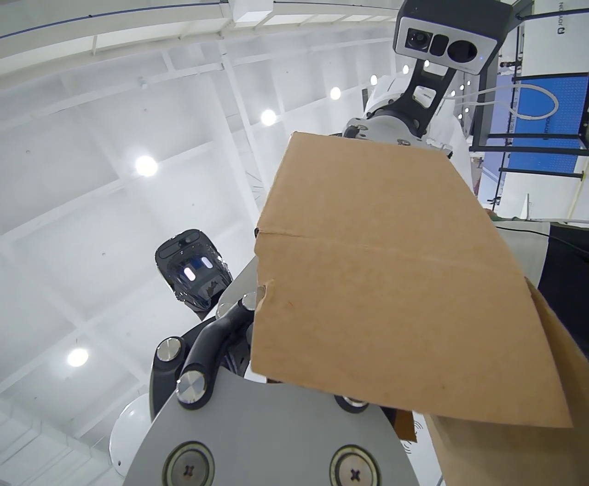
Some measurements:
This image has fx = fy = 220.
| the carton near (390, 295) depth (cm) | 5 |
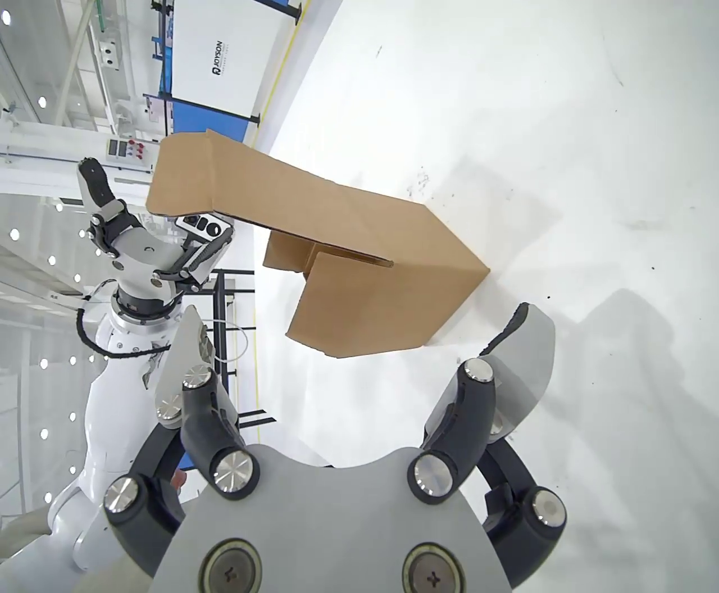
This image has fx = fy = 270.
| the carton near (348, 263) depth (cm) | 13 |
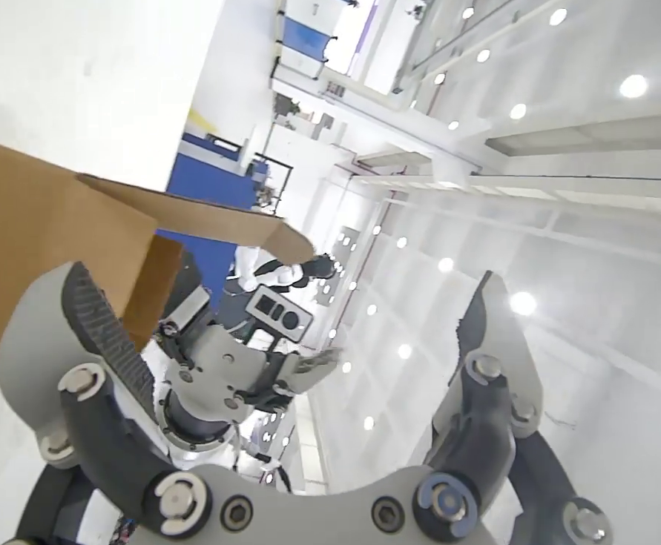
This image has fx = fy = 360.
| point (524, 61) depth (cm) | 539 |
